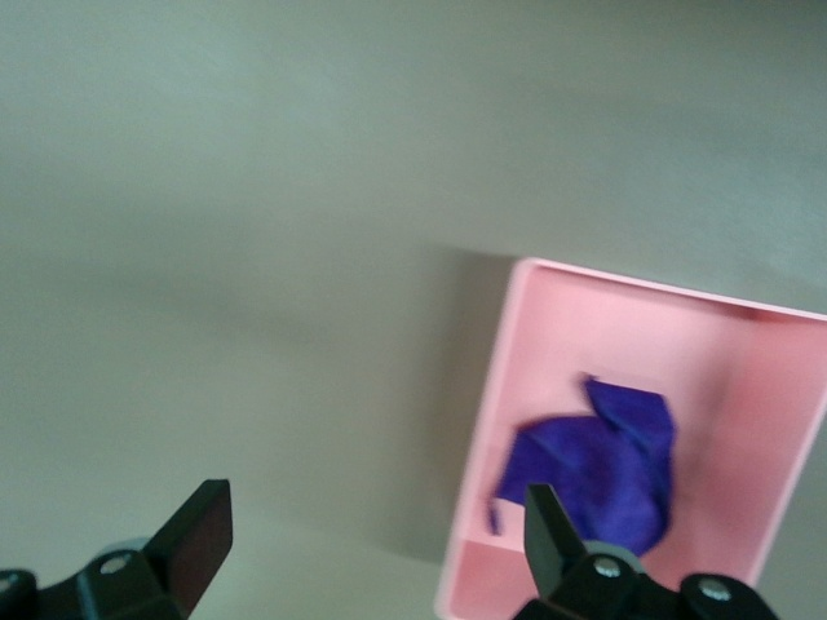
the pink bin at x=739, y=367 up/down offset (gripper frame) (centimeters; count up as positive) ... -2.8
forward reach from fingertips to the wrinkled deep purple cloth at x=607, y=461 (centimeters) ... 28.4
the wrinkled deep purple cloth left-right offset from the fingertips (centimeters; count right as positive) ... 19.1
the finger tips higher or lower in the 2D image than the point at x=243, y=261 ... lower
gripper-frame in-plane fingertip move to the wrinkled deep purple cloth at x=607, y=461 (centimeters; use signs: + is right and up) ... 19.1, -11.3
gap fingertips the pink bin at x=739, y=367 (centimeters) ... 43.9
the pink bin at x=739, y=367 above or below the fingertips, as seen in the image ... above
